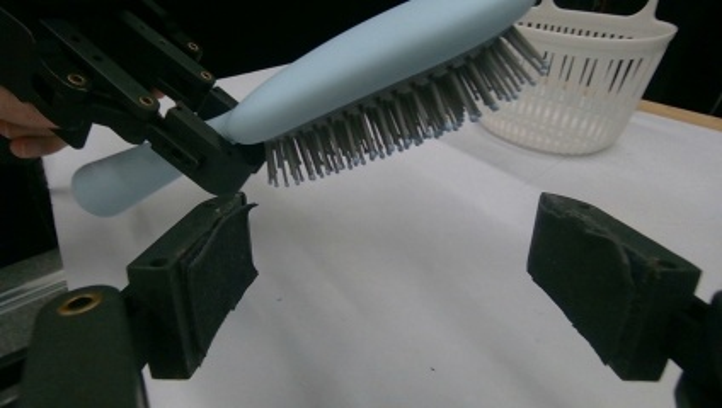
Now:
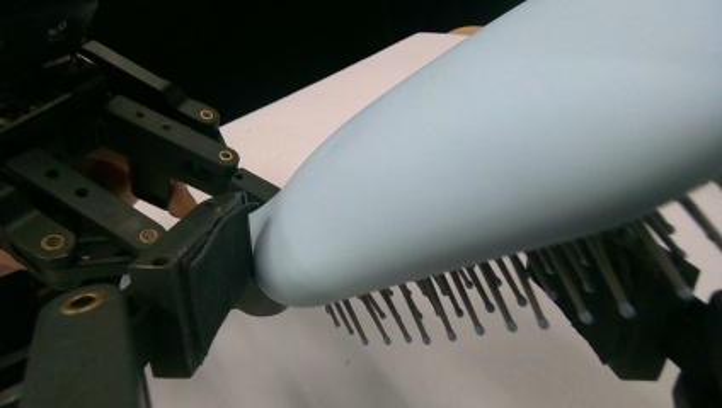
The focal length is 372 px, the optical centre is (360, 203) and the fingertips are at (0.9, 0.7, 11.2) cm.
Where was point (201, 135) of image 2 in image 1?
[189, 57]
